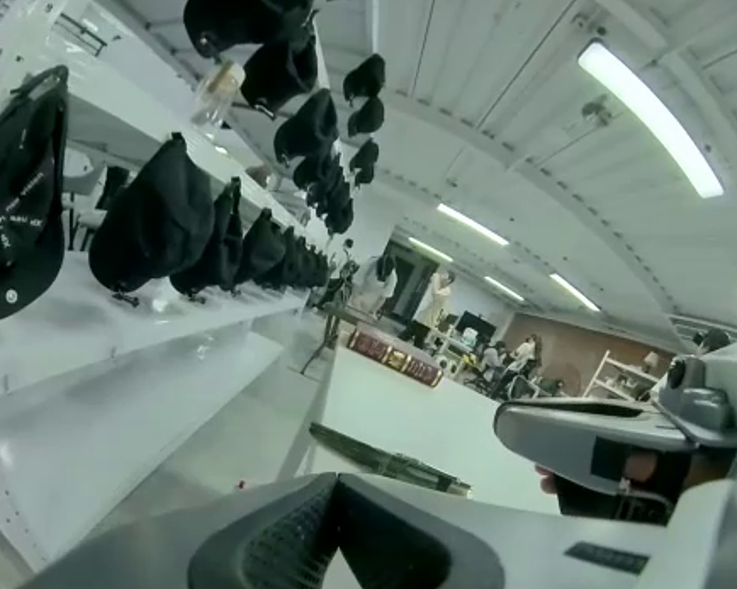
> Find which of the spot at pixel (523, 360) and the spot at pixel (216, 525) lies farther from the camera.
The spot at pixel (523, 360) is further away.
> Find which of the spot at pixel (391, 530) and the spot at pixel (230, 185) lies farther from the camera.
The spot at pixel (230, 185) is further away.
> Find which of the spot at pixel (469, 184) and the spot at pixel (437, 202) lies farther from the camera.
The spot at pixel (437, 202) is further away.
> Now find how far the spot at pixel (469, 184) is from the spot at pixel (145, 192).
Close to 4047 mm.
> need distance the spot at pixel (437, 202) to the spot at pixel (216, 525)
roughly 4930 mm
> How far away does the spot at pixel (145, 192) sit from the point where this was shot?
I'd say 264 mm.
